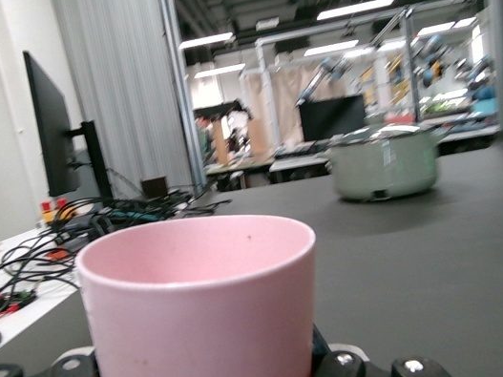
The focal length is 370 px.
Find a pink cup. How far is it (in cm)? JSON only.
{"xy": [199, 303], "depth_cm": 8.7}
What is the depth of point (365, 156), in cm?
81.1
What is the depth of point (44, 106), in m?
0.851
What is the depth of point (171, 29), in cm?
168.1
